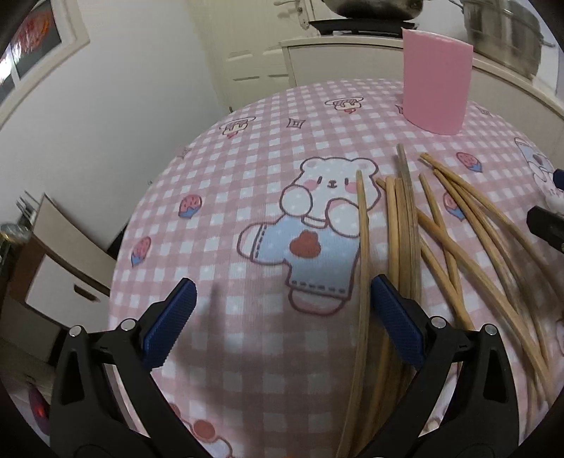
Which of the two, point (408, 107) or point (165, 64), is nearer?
point (408, 107)

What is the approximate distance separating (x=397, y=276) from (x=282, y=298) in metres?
0.068

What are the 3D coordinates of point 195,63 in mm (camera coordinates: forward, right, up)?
(1178, -631, 1102)

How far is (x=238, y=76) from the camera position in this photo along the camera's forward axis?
121.2 centimetres

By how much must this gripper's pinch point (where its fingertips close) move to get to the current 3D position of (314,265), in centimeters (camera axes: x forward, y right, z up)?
(0.0, 1.9, 0.5)

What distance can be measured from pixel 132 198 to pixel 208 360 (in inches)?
58.67

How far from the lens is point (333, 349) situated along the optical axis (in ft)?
0.319

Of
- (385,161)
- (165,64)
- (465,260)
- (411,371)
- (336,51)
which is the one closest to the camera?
(411,371)

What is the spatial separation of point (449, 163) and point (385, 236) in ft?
0.359

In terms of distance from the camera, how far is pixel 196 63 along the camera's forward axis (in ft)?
3.875

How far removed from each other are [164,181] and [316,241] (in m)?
0.201

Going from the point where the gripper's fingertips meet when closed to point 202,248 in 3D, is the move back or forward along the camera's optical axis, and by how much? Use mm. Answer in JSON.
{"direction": "forward", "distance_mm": 28}

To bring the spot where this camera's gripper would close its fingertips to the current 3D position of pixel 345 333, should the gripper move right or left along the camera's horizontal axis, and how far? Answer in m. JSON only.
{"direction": "right", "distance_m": 0.033}

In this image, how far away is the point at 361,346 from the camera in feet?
0.302

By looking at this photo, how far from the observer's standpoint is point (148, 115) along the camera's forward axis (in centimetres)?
109.9

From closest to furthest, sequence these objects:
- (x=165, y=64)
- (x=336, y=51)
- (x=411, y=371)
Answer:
1. (x=411, y=371)
2. (x=336, y=51)
3. (x=165, y=64)

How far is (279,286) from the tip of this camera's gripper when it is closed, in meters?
0.008

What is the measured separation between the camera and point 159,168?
4.328 ft

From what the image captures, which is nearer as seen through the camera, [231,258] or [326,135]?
[231,258]

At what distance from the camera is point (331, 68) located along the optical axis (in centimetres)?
45.1

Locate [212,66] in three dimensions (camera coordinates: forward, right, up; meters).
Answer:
(1.225, -0.509, 1.074)

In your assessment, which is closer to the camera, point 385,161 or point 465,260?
point 465,260

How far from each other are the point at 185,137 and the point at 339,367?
1.645m

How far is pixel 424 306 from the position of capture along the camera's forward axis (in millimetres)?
96

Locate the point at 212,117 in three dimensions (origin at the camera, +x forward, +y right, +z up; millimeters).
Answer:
(1522, -557, 783)

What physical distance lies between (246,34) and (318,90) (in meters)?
1.073

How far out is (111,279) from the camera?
0.819 m
